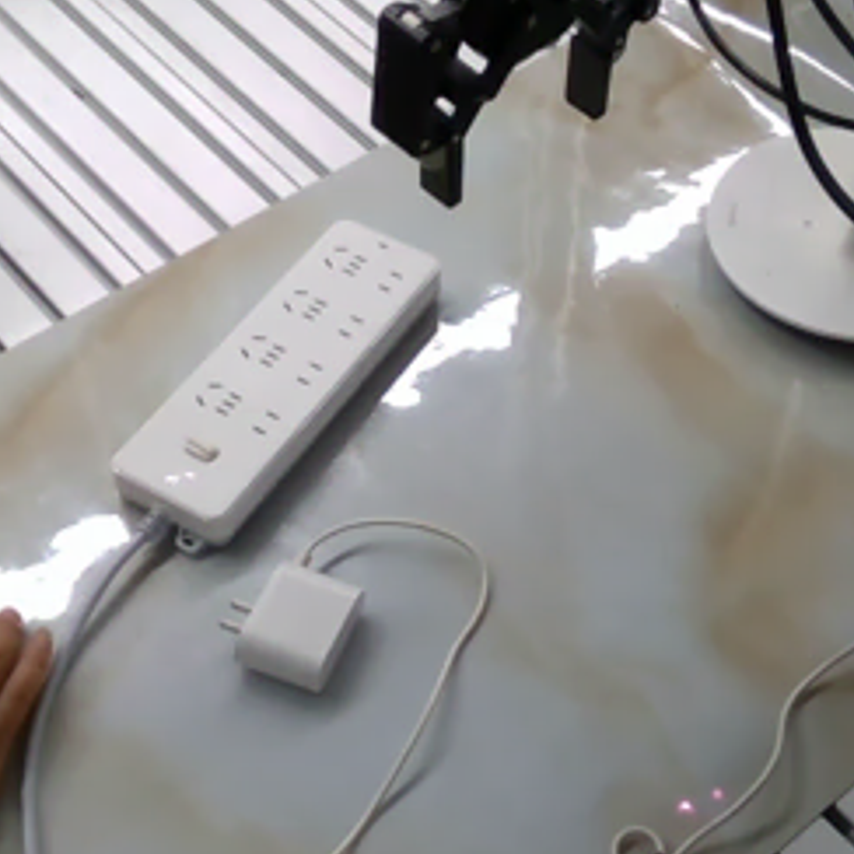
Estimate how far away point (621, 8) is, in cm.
72.8
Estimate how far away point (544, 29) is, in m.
0.687
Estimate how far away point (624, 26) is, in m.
0.724
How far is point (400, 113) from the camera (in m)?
0.675
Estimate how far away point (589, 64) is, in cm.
74.2
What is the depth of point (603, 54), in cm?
73.3
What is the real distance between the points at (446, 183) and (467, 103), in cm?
4.4
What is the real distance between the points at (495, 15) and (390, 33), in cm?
4.5
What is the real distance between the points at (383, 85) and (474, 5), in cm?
5.0
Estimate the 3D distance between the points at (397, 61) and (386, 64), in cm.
0.5
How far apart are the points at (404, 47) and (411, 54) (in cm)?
0.5
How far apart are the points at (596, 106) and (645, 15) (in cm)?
4.8
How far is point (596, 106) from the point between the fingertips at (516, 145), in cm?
4.3
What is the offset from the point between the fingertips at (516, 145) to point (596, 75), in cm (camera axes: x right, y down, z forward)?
3.7, -3.1, -0.4
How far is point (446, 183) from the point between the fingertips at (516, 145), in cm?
5.1
